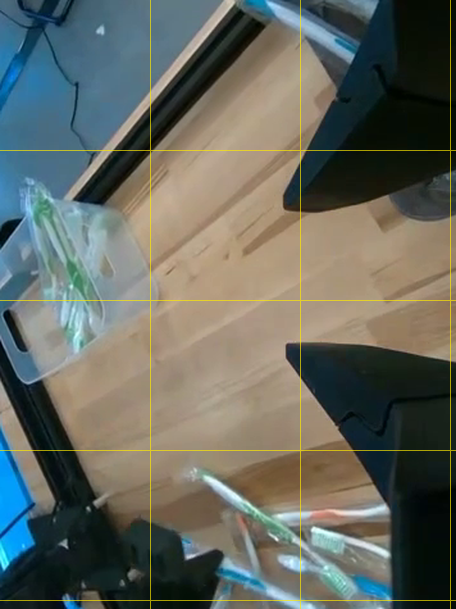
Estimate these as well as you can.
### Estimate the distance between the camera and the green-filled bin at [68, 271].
~42.5 cm

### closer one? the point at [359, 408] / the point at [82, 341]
the point at [359, 408]

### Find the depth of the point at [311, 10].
~23.8 cm

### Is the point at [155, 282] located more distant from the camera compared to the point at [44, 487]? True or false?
false

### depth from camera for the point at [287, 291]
~35.2 cm

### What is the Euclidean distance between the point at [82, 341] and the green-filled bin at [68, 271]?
~10.6 cm

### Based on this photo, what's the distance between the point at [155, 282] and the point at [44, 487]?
~45.3 cm

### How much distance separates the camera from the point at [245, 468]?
~41.7 cm

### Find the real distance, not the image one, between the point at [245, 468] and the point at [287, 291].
~19.2 cm

